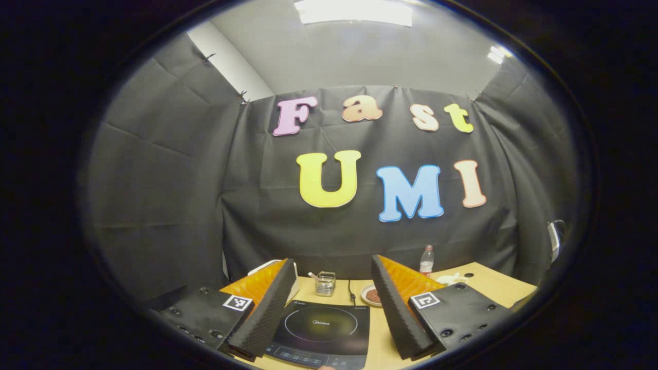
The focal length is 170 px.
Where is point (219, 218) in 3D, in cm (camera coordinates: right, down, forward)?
(-66.8, 21.4, 83.5)

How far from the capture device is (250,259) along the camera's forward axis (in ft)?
2.754

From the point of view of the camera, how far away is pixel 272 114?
1.053 meters

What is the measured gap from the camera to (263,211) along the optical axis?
867 mm

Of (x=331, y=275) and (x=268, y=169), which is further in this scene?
(x=268, y=169)

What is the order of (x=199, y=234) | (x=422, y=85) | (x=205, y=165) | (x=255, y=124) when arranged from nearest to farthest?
(x=199, y=234) → (x=205, y=165) → (x=255, y=124) → (x=422, y=85)

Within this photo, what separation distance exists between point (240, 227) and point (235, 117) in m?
0.953

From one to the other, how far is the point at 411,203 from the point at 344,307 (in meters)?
0.643

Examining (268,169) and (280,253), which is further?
(268,169)

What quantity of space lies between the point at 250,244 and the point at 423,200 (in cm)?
102.4

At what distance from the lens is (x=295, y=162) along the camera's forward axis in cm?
91.6

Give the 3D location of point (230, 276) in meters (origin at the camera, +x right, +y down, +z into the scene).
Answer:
(-0.681, 0.700, 0.831)

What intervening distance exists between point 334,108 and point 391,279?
1.135 meters

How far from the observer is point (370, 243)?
769 millimetres

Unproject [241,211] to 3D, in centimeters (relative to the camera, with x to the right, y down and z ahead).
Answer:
(-52.0, 16.2, 87.4)

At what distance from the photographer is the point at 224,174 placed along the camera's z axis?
3.077 ft

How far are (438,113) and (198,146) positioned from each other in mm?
1639

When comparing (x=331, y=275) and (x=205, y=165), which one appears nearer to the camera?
(x=331, y=275)

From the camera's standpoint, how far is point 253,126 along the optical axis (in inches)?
41.03

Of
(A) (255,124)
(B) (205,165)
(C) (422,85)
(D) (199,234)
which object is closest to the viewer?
(D) (199,234)

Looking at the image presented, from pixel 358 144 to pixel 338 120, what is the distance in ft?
0.773

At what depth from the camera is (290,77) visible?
204.3 cm

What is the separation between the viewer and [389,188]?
0.818 m
